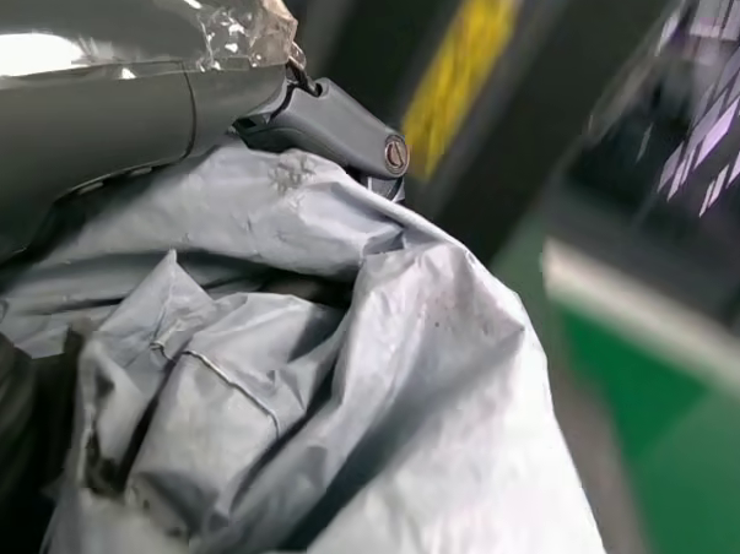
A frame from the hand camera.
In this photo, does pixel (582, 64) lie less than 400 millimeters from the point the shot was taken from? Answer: yes
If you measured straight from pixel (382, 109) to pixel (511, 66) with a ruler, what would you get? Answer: about 72 millimeters
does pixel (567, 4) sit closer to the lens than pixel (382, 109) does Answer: yes
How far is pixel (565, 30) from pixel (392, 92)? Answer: about 92 millimeters
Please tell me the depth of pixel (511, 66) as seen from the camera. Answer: about 277 millimeters
